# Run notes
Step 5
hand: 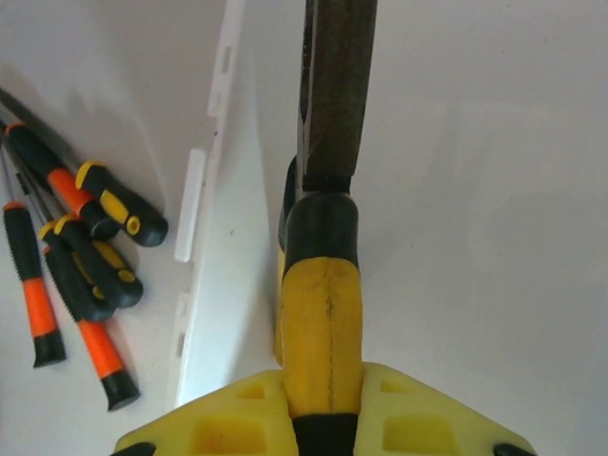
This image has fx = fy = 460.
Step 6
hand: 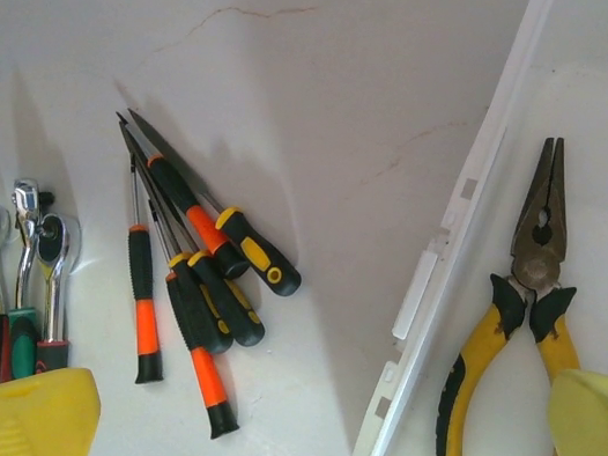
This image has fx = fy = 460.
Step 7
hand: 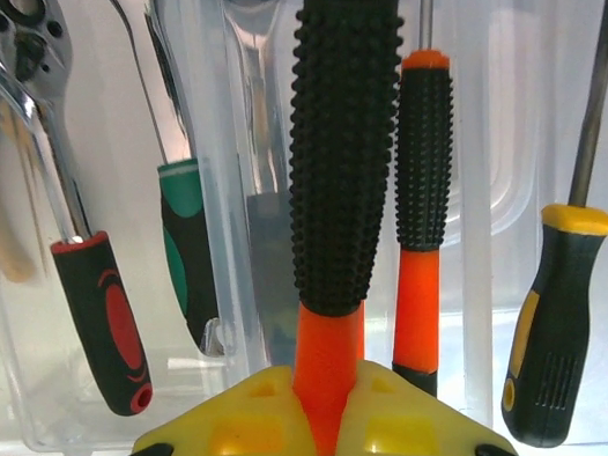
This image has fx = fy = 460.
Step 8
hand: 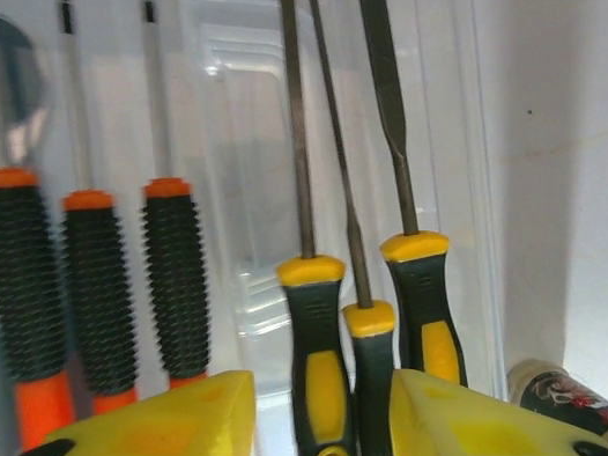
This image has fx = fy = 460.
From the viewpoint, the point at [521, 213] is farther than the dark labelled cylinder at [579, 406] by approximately 3.5 cm.
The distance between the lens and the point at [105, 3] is 20.2 cm.
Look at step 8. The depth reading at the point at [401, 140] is 11.3 cm.
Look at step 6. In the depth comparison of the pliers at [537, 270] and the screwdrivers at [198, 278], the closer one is the pliers.
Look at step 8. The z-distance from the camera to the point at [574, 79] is 23.9 cm.
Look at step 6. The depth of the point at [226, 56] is 28.5 cm.
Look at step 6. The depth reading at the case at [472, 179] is 15.3 cm.
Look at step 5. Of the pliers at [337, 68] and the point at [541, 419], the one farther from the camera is the point at [541, 419].
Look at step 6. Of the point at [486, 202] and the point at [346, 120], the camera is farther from the point at [346, 120].
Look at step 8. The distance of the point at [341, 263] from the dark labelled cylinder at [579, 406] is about 17.1 cm.
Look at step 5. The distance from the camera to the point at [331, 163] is 7.8 cm.
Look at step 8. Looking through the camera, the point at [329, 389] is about 10.9 cm away.
